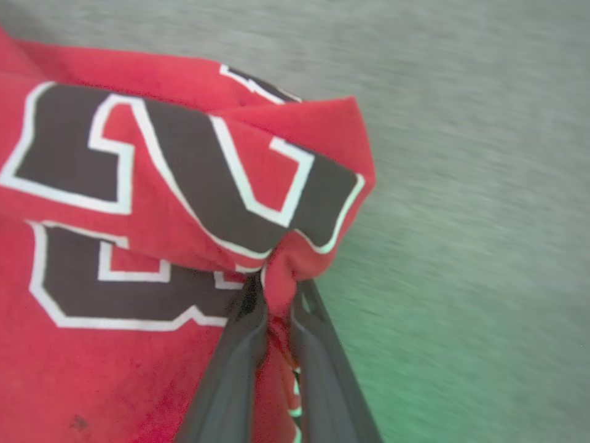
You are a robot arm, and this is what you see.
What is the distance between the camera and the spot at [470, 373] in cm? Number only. 9.9
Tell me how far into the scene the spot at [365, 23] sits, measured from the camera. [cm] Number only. 10.0
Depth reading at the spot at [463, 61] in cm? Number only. 10.0
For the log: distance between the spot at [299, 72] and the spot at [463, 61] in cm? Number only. 5.3
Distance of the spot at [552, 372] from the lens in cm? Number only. 9.9
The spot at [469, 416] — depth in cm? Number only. 9.9
